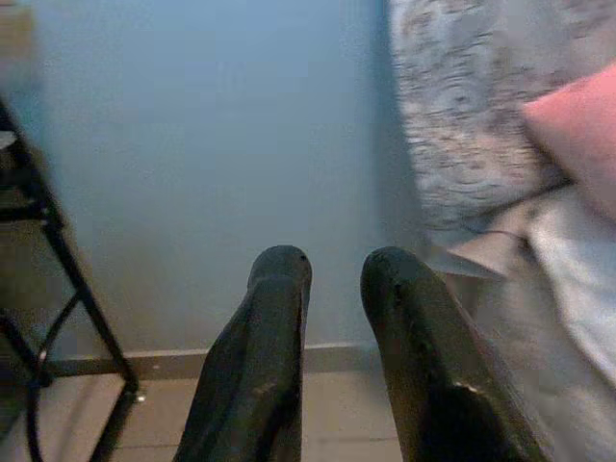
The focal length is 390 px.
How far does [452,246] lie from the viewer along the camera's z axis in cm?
53.4

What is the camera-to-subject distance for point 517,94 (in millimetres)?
495

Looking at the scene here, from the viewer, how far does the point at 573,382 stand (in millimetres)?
363

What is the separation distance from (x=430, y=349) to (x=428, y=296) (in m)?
0.013

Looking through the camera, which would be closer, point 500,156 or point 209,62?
point 500,156

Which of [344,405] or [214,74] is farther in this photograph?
[344,405]

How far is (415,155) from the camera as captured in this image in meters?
0.505

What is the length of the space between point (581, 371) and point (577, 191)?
0.656ft

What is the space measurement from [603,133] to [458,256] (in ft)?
0.697

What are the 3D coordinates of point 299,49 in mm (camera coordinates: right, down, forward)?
(-11, -286, 631)

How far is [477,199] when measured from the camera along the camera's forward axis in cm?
49.5

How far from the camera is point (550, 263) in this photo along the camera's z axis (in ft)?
1.337

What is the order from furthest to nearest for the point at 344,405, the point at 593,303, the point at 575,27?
the point at 344,405, the point at 575,27, the point at 593,303

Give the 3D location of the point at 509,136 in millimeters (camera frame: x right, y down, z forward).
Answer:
(258, -118, 502)

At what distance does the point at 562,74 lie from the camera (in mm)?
482

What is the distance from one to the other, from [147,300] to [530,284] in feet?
2.485

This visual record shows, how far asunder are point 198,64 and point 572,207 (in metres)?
0.575

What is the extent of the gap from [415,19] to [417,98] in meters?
0.095

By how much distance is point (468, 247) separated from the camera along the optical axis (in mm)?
514

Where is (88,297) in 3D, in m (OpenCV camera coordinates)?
(-0.456, 0.144, 0.826)

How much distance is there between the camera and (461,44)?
1.584 ft

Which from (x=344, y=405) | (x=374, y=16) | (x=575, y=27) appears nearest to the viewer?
(x=575, y=27)

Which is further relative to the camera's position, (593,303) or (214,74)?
(214,74)
